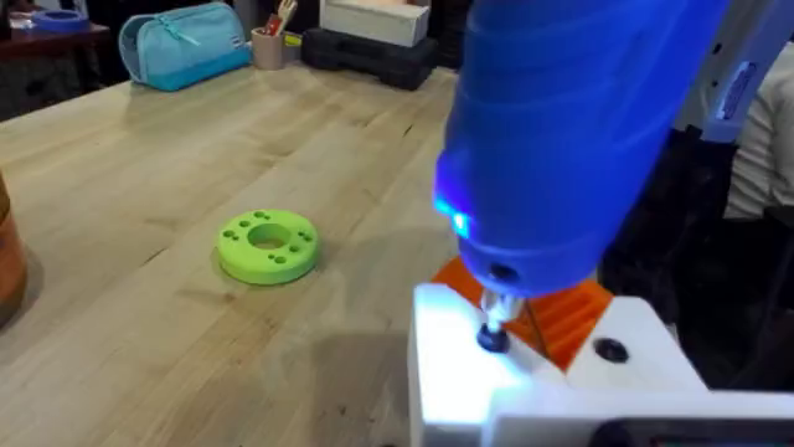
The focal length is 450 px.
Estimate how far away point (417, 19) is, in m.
0.813
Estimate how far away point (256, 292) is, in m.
0.370
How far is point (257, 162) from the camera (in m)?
0.542
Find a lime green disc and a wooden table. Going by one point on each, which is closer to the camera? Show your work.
Lime green disc: pixel (269, 243), depth ≈ 41.3 cm
Wooden table: pixel (187, 163), depth ≈ 51.8 cm
Compare the depths: 41.3 < 51.8
Closer: lime green disc
